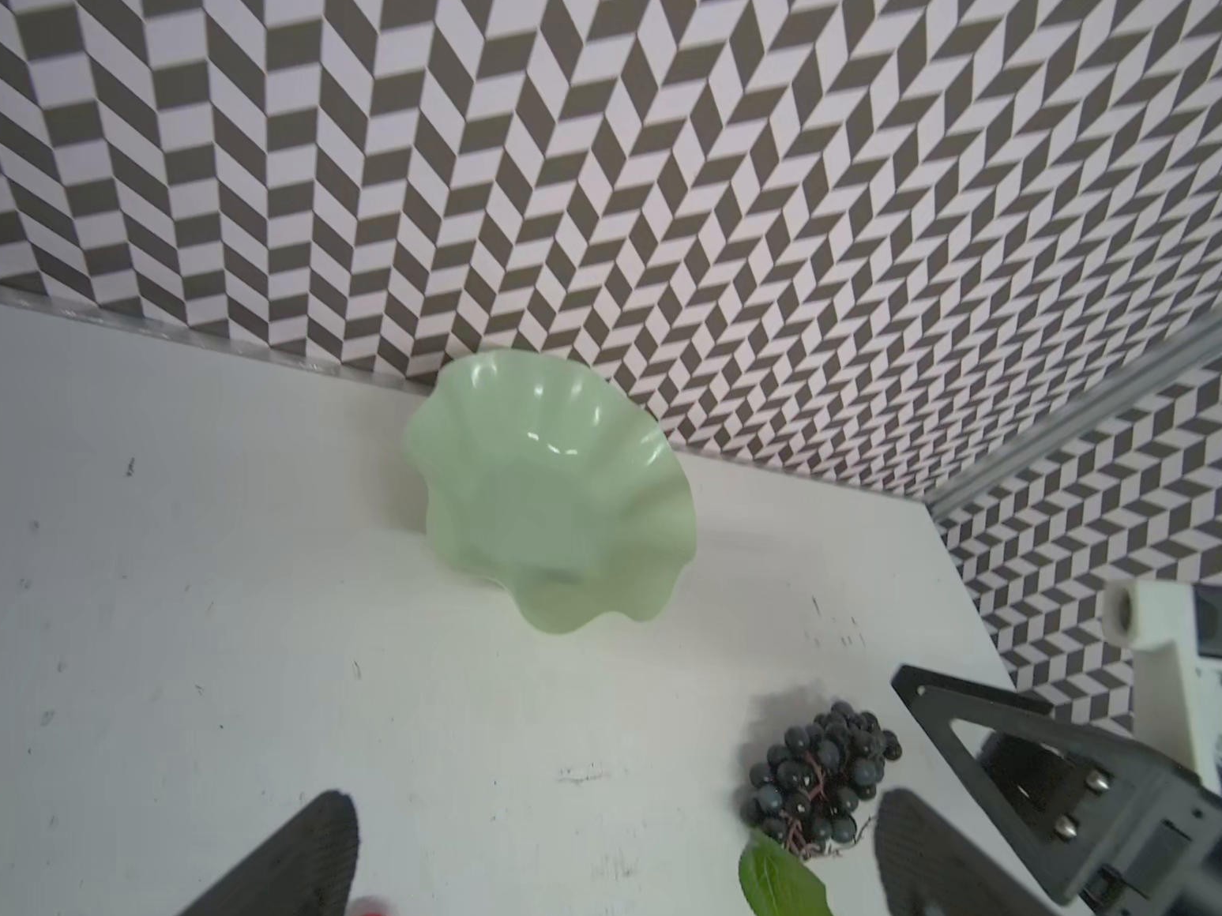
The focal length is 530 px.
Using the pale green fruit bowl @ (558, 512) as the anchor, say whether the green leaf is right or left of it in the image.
right
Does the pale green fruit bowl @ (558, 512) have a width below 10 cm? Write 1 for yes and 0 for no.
0
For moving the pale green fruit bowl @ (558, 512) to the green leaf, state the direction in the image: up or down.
down
